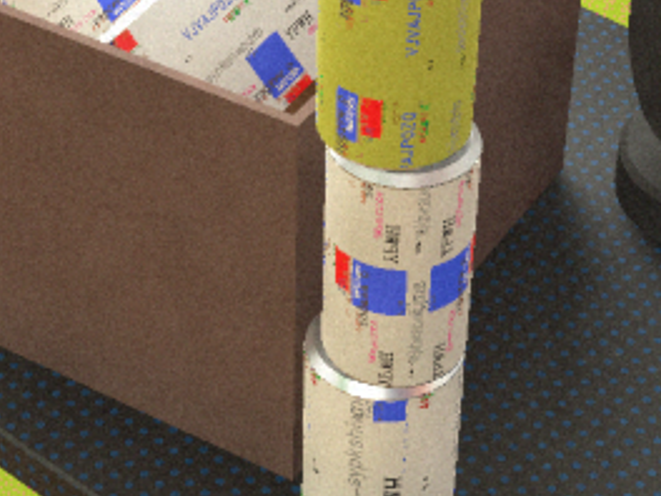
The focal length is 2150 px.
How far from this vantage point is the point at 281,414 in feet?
3.43

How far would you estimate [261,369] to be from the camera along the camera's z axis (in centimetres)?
103.6

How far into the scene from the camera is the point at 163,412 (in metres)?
1.10

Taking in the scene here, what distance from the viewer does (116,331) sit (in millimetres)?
1081

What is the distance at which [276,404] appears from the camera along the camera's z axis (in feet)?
3.43

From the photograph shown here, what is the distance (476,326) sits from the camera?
45.70 inches

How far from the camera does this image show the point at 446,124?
0.87m

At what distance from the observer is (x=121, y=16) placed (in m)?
1.11
